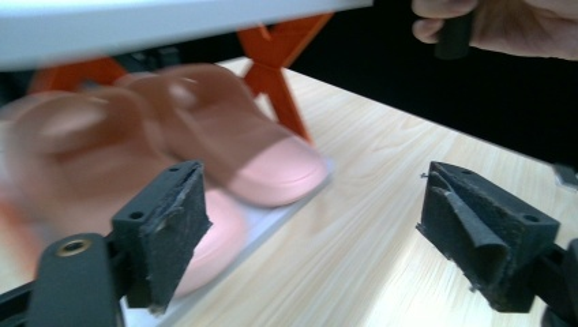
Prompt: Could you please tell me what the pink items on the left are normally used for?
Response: They are normally worn on the feet for comfort and protection.

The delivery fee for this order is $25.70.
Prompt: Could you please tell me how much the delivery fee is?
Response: $25.70

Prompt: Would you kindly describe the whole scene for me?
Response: A pair of pink slip-on shoes sits on the lower level of a white rack with orange crossed supports, which stands on a light wood-grain surface. Two black gripper fingers reach in from the bottom of the view. The background is dark, and part of a person's hand holding a dark object shows at the top right.

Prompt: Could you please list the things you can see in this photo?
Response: I can see a pair of pink slippers, a white rack with orange crossed supports, a pale wood-grain surface, black gripper fingers and part of a hand holding something dark.

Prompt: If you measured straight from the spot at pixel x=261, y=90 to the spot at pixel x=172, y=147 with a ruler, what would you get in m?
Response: 0.119 m

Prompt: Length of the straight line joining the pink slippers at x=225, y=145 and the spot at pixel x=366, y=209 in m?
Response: 0.141 m

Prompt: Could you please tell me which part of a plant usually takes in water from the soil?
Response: The roots usually take in water from the soil.

